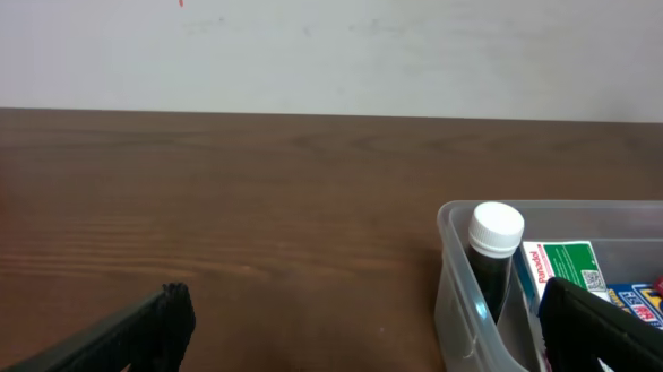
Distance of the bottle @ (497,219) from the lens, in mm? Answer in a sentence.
Relative to the camera, the bottle @ (497,219) sits at a depth of 212 mm.
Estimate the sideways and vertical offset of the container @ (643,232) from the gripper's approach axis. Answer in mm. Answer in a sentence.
To line the gripper up with the container @ (643,232) in its own frame, it should move 215 mm right and 91 mm down.
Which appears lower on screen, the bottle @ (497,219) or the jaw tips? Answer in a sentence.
The jaw tips are lower in the picture.
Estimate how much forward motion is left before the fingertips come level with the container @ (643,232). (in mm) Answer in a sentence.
The approach-axis offset between the TCP and the container @ (643,232) is 155 mm.
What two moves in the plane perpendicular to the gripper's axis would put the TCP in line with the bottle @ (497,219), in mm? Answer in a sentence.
Aligning the claw with the bottle @ (497,219) in the gripper's own frame takes 81 mm right and 48 mm down.
